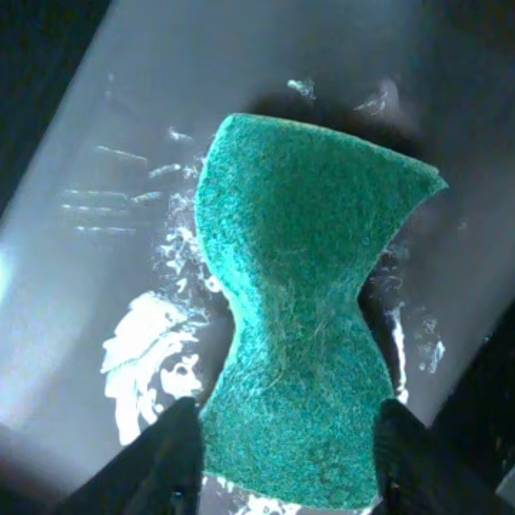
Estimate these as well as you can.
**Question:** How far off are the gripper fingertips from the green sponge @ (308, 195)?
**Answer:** I estimate 6.1 cm.

